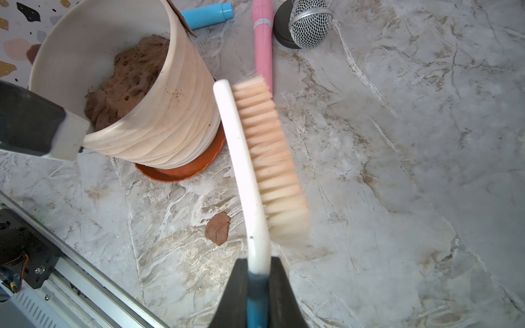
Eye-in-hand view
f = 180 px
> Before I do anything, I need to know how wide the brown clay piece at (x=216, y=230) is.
1.5 in.
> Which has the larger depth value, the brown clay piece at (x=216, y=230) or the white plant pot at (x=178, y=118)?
The brown clay piece.
